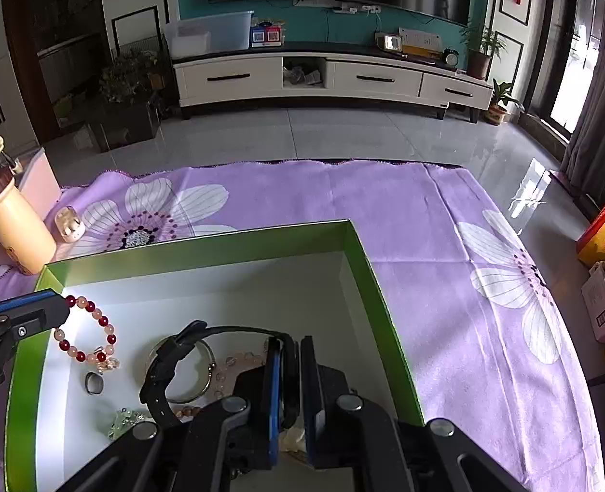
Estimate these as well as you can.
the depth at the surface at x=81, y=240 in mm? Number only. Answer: 312
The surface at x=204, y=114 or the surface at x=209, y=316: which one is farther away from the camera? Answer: surface at x=204, y=114
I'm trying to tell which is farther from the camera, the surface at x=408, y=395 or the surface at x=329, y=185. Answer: surface at x=329, y=185
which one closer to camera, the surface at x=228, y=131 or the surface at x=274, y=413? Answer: surface at x=274, y=413
